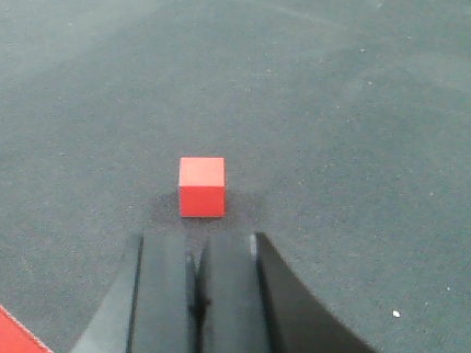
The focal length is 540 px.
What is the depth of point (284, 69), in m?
0.596
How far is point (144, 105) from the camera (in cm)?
55.2
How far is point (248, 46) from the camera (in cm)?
64.3
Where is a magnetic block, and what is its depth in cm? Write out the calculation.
Location: (203, 174)
Opposite edges: (202, 158), (202, 216)
Size in pixels = 216 - 158 = 58 px
Actual size ≈ 4.5 cm
Distance = focal length × actual size / size in pixels = 540 × 4.5 / 58 = 41.9 cm
